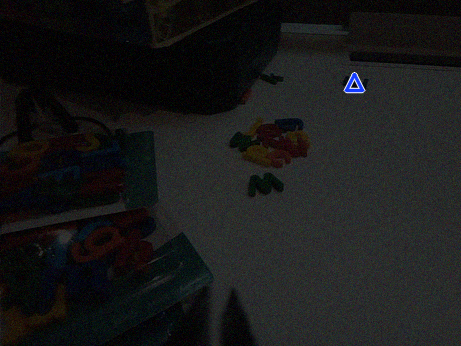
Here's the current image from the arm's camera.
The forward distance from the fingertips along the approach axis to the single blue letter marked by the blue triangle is 42 cm.
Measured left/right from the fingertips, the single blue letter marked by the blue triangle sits 15 cm right.
